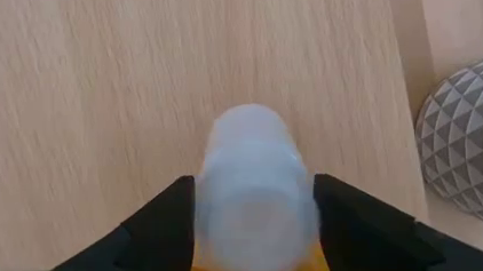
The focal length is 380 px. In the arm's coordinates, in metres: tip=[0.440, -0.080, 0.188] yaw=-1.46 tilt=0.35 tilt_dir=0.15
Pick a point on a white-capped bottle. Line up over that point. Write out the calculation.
White-capped bottle: pixel (252, 197)
Where the gripper would land: (257, 196)
Offset right in the picture ≈ -0.003 m
Offset up in the picture ≈ 0.002 m
Picture right, in the arm's axes = (cos(yaw), sin(yaw)) = (cos(-1.46), sin(-1.46)) = (0.111, -0.994)
Picture up, in the arm's axes = (-sin(yaw), cos(yaw)) = (0.994, 0.111)
Move = offset right × picture right + offset up × picture up = -0.003 × (0.111, -0.994) + 0.002 × (0.994, 0.111) = (0.002, 0.003) m
Goal = tip + move = (0.440, -0.080) + (0.002, 0.003) = (0.442, -0.077) m
Distance to move = √(0.002² + 0.003²) = 0.004 m
Already lined up (within 0.02 m)? 0.004 < 0.02, so yes
